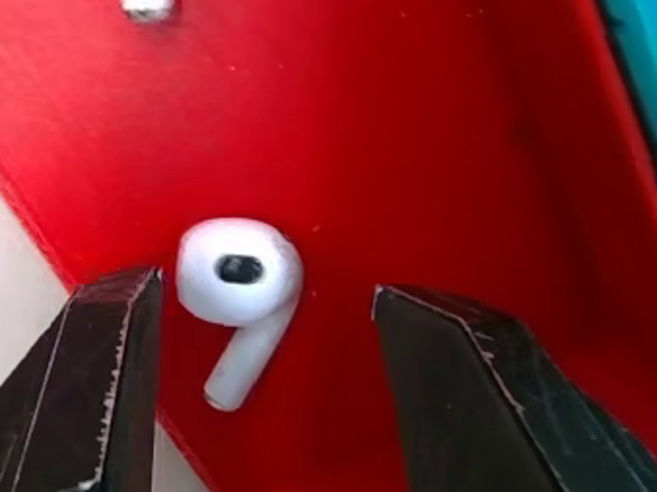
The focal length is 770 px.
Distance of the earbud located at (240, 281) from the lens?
The earbud located at (240, 281) sits about 101 mm away.

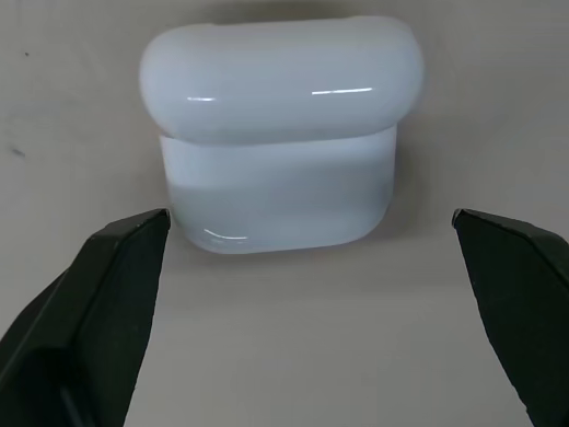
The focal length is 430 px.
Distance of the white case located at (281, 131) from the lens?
The white case located at (281, 131) sits about 81 mm away.

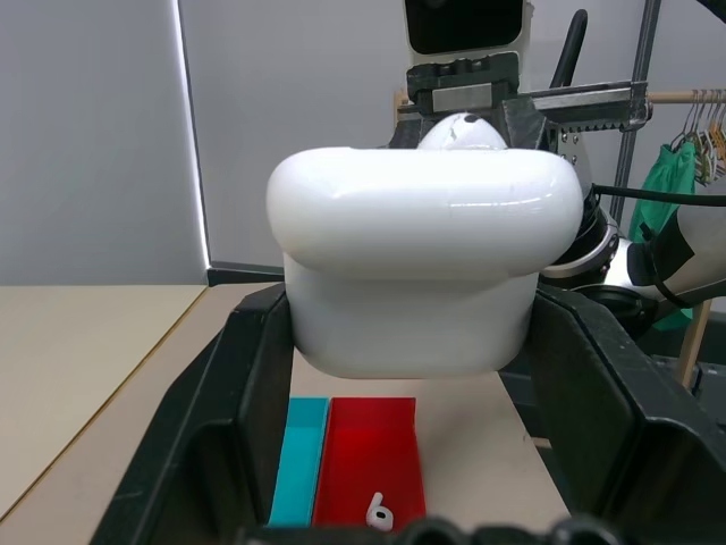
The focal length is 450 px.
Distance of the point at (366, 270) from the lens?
The point at (366, 270) sits about 74 mm away.

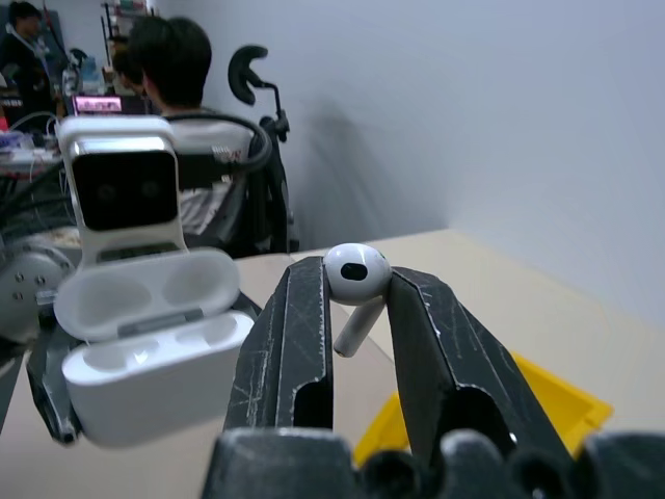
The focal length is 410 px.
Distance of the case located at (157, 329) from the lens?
The case located at (157, 329) sits about 150 mm away.

